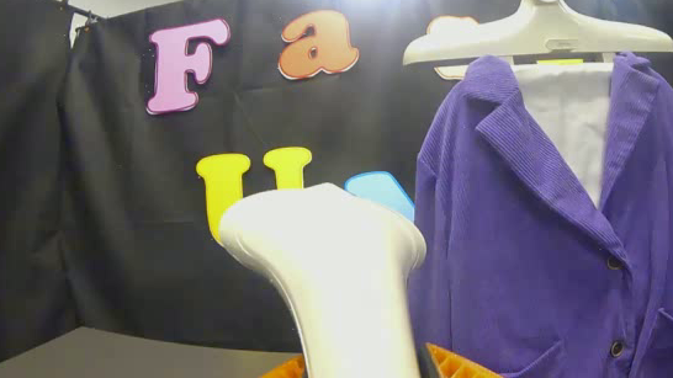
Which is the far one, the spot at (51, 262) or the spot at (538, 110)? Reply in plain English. Farther: the spot at (51, 262)
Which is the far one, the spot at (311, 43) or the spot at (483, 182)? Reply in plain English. Farther: the spot at (311, 43)
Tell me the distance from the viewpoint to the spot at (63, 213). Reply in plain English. Estimated at 939 millimeters.
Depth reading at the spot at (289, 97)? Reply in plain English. It's about 1036 millimeters away.
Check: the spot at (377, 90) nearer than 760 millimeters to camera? no
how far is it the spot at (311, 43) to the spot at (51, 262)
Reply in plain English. It's about 997 millimeters.
